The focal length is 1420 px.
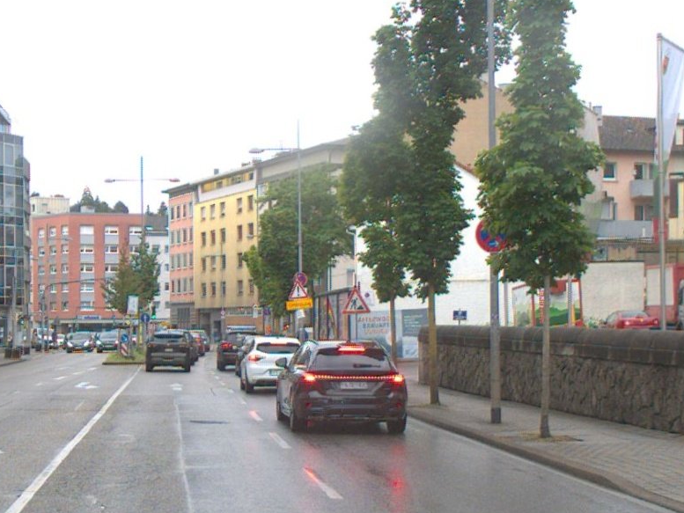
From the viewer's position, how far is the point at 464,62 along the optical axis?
28.5 metres

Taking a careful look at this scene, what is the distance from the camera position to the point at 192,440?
21089 mm

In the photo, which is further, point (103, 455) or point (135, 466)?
point (103, 455)

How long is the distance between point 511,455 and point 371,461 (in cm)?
239

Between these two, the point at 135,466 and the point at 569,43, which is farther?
the point at 569,43

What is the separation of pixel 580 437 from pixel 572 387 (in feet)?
16.0

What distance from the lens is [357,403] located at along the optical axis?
2212 centimetres

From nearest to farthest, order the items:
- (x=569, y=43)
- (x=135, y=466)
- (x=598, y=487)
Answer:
(x=598, y=487) < (x=135, y=466) < (x=569, y=43)

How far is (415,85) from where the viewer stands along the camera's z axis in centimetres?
2815

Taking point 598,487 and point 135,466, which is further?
point 135,466

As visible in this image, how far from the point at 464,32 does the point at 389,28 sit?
1506 mm

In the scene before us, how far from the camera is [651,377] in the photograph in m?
21.5

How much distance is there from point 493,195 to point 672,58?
4.70 meters

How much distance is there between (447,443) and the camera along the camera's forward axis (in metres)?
21.4

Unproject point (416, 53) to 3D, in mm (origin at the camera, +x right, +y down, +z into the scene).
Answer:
(1457, -3831, 28709)

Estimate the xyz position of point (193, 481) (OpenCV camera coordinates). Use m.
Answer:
(-1.59, 2.30, 15.08)

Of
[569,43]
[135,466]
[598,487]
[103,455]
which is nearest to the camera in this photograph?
[598,487]

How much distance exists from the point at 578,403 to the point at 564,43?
7.27 metres

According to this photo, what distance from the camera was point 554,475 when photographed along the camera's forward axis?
55.2 feet

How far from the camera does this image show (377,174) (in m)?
29.1

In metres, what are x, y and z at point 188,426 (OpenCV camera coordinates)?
(-2.66, 2.82, 24.57)

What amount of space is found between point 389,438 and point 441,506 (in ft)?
28.6

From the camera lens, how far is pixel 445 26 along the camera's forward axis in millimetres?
28448
